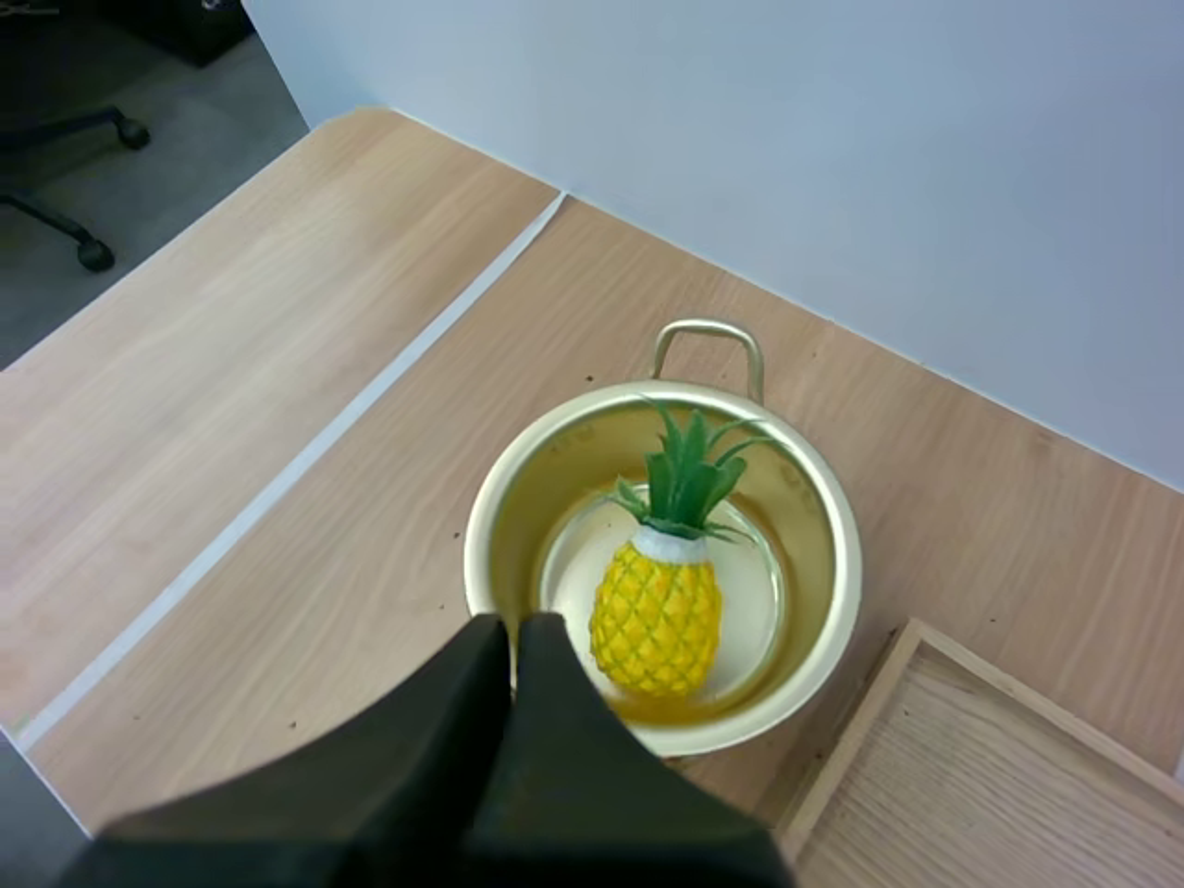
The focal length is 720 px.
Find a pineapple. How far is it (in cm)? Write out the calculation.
Position in the image: (655, 620)
Endpoints: (637, 693), (698, 411)
Size in the image = √((698 − 637)² + (693 − 411)²) = 289 px
Physical size ≈ 12.6 cm
Depth = focal length × physical size ÷ size in the image = 720 × 12.6 ÷ 289 = 31.4 cm
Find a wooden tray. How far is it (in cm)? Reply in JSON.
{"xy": [959, 781], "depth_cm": 30.5}
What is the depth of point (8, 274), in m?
1.578
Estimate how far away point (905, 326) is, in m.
0.403
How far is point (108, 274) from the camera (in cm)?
155.7
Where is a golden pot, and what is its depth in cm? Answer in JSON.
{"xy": [544, 535], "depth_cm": 36.7}
